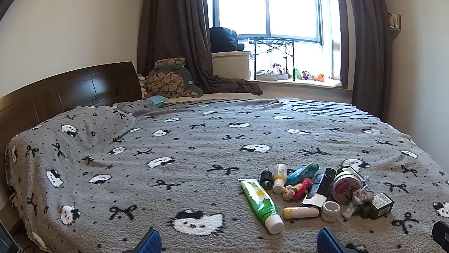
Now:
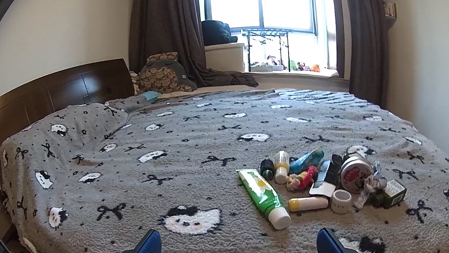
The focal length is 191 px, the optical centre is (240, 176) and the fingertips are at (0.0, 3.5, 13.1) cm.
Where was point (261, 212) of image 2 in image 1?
[259, 218]
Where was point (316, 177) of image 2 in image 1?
[310, 188]
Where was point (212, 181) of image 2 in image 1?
[216, 189]
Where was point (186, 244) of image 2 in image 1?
[193, 244]
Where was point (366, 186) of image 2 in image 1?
[355, 199]
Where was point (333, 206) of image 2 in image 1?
[323, 215]
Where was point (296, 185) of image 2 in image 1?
[291, 195]
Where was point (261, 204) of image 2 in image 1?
[259, 211]
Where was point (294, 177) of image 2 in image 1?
[290, 188]
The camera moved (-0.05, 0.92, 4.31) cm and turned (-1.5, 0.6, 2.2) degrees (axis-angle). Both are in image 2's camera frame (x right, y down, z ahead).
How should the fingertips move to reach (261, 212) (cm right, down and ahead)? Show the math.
In image 1: (259, 218)
Lens distortion: small
With the camera's turn undone = (259, 218) rotated by (1.5, -0.6, -2.2) degrees = (258, 212)
Shift in x = 258 - 261 = -3 px, too small to triangulate
Depth ≈ 29.7 cm
Right of the camera = (x - centre x) * depth / focal length = (261 - 240) * 29.7 / 191 = 3.3 cm
Down from the camera = (y - centre y) * depth / focal length = (212 - 176) * 29.7 / 191 = 5.6 cm
Offset = (right, down, depth) - fingertips = (3.3, 5.6, 29.7) - (0.0, 3.5, 13.1) = (3.3, 2.1, 16.6) cm
Would the fingertips close on that exact spot? no
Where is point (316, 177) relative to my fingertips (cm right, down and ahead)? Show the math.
In image 1: (310, 188)
Lens distortion: small
With the camera's turn undone = (310, 188) rotated by (1.5, -0.6, -2.2) degrees = (308, 180)
Shift in x = 308 - 316 = -8 px, too small to triangulate
Depth ≈ 33.5 cm
Right of the camera ≈ 14.0 cm
Down from the camera ≈ 0.1 cm
Offset = (right, down, depth) - fingertips = (14.0, 0.1, 33.5) - (0.0, 3.5, 13.1) = (14.0, -3.4, 20.4) cm
Would the fingertips close on that exact spot? no
